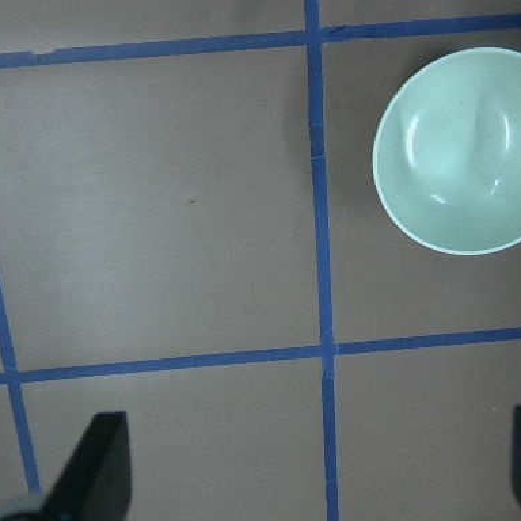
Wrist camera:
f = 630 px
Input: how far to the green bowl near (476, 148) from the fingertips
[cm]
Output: 33.6
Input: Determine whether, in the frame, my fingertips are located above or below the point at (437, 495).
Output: above
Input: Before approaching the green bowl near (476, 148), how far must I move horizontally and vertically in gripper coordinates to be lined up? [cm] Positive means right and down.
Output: (13.6, -5.8)
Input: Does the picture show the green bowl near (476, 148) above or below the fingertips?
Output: above
